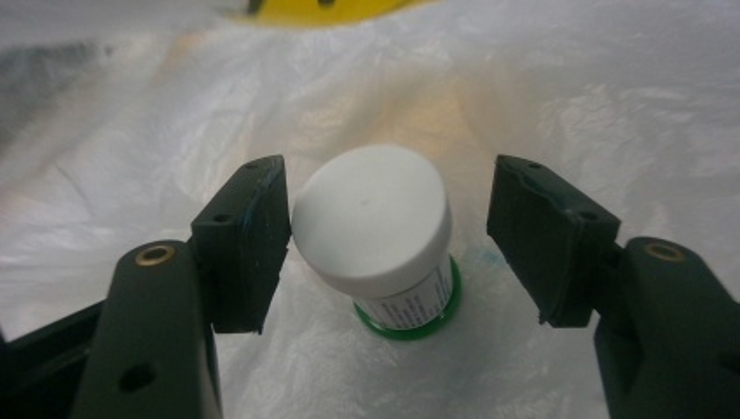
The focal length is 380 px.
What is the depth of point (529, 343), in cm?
11.8
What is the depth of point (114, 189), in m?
0.222
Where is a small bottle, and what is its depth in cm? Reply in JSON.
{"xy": [370, 210], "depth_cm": 8.6}
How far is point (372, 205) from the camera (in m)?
0.087
